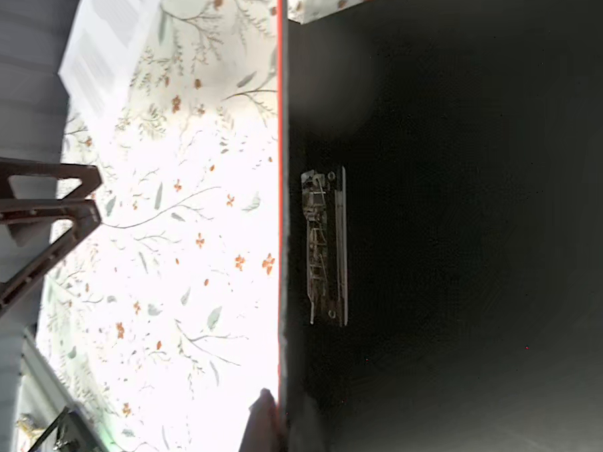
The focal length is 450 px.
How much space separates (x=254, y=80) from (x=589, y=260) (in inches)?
10.43

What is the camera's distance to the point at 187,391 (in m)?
0.43

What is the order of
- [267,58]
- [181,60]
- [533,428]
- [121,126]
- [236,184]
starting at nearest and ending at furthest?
[533,428]
[267,58]
[236,184]
[181,60]
[121,126]

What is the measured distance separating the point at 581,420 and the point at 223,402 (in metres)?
0.27

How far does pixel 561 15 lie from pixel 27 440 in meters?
0.77

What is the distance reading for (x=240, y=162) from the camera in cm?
37.8

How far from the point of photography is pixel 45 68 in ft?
2.13

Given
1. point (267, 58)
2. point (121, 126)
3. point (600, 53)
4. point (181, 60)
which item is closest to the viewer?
point (600, 53)

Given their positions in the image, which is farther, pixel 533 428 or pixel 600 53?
pixel 533 428

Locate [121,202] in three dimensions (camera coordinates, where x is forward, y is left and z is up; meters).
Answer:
(0.521, 0.211, 0.027)

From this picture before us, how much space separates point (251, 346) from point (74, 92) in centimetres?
46.0

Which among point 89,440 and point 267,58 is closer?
point 267,58

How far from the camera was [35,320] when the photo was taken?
0.74 meters

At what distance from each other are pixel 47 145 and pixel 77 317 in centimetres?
26.4

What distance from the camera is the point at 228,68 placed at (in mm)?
388

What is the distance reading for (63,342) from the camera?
0.63 m

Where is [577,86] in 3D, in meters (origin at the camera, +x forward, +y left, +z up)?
(0.207, -0.127, 0.061)

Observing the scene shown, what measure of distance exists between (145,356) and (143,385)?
0.092 feet

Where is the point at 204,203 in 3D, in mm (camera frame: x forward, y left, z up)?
(413, 90, 21)

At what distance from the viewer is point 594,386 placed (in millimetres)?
206

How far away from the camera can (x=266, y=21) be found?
1.170 feet

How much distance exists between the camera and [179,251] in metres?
0.44

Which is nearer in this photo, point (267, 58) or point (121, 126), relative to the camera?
point (267, 58)
